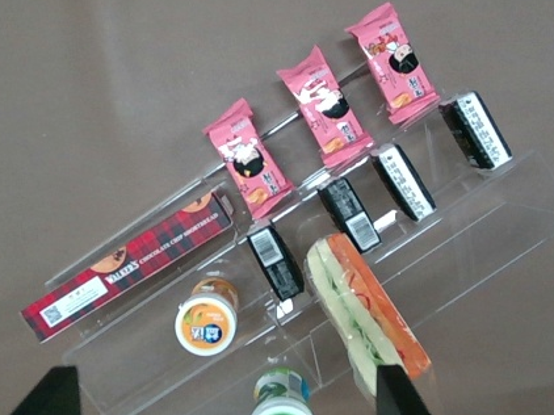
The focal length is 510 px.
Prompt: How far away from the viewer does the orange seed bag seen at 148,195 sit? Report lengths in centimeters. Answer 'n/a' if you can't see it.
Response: n/a

Prompt: Point to the red tartan biscuit box, then give the depth in centimeters. Answer 'n/a' if you can't see it.
Response: 130,262, 51.2 centimeters

Prompt: Which of pixel 251,306 or the larger triangular sandwich seen at 364,321 is the shorter distance from the camera? Answer 'n/a' if you can't see it.
Response: The larger triangular sandwich seen at 364,321 is closer to the camera.

